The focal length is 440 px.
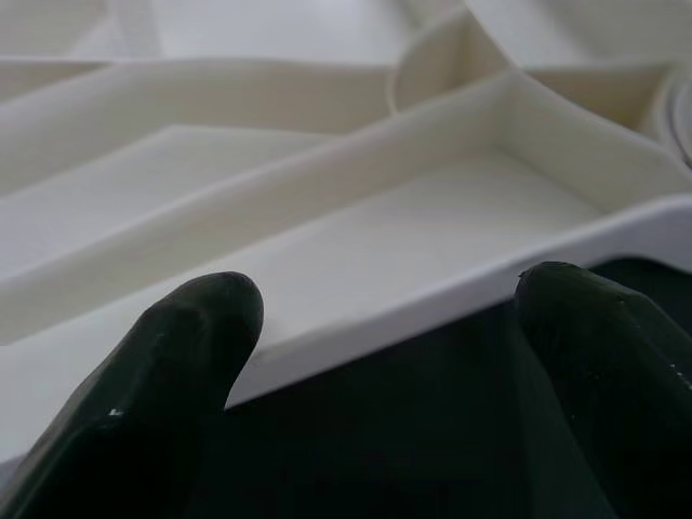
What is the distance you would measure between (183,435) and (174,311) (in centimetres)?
1.9

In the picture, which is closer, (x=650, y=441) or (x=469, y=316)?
(x=650, y=441)

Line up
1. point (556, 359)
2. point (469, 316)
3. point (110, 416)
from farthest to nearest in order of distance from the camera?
point (469, 316) → point (556, 359) → point (110, 416)

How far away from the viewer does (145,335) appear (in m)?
0.065

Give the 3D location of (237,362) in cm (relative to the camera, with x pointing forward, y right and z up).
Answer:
(8.3, -2.2, -2.0)

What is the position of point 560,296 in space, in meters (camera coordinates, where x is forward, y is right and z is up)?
(0.082, 0.039, -0.007)

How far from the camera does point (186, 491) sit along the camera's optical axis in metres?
0.065

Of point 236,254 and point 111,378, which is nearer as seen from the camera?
point 111,378

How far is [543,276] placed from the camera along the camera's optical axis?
92 millimetres

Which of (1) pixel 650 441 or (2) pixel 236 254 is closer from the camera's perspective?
(1) pixel 650 441

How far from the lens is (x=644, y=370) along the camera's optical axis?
6.1 centimetres

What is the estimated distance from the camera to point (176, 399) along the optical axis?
0.063 m

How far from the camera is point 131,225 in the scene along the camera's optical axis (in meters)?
0.132

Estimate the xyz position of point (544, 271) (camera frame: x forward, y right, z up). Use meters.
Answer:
(0.093, 0.041, -0.003)

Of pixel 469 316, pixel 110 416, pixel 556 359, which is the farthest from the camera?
pixel 469 316

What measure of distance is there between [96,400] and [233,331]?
0.089ft

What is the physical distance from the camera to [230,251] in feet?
0.453

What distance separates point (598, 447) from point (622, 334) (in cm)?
1.8

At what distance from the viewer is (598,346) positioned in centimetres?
6.9

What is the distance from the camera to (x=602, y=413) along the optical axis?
0.216ft

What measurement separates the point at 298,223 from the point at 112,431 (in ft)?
0.309

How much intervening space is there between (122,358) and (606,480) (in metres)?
0.074
